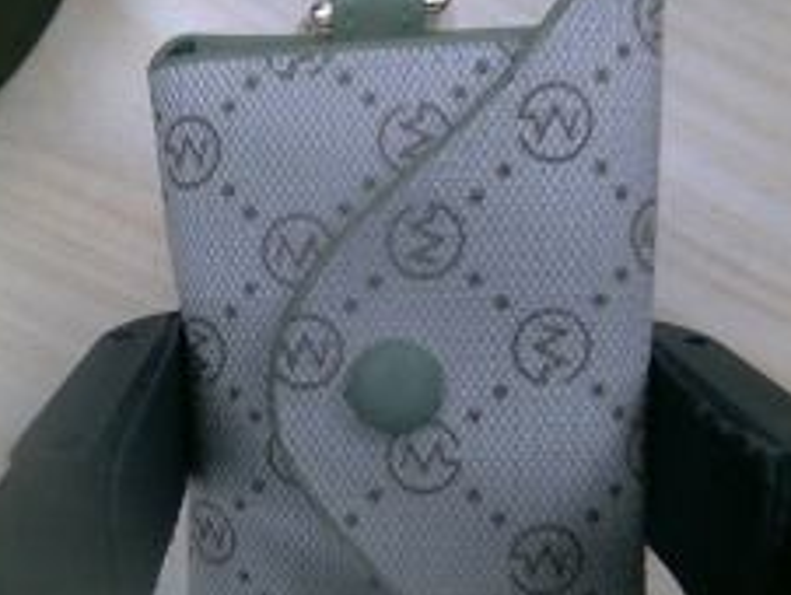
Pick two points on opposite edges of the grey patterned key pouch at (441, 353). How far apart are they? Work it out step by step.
Actual size ≈ 5.2 cm
Endpoints: (194, 353), (649, 353)
Apparent size = 649 - 194 = 455 px
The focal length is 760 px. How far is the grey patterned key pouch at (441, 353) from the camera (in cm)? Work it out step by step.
Depth = focal length * actual size / apparent size = 760 * 5.2 / 455 = 8.7 cm
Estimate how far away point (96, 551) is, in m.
0.069
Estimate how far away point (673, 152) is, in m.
0.148
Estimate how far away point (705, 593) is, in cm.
7.8
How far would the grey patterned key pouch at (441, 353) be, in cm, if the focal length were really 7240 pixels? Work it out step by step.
Depth = focal length * actual size / apparent size = 7240 * 5.2 / 455 = 82.7 cm
